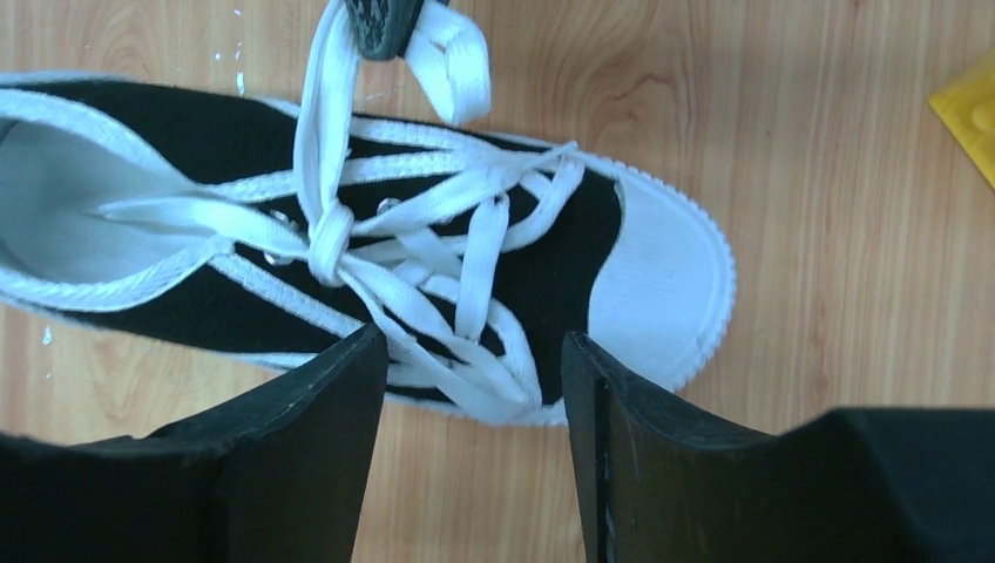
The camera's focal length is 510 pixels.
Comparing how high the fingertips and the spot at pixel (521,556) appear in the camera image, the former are higher.
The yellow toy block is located 19.5 cm from the end effector's fingertips.
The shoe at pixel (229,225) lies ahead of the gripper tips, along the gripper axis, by 1.5 cm.
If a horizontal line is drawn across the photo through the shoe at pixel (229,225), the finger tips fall below it.
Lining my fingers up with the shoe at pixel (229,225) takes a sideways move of 6.5 cm left.
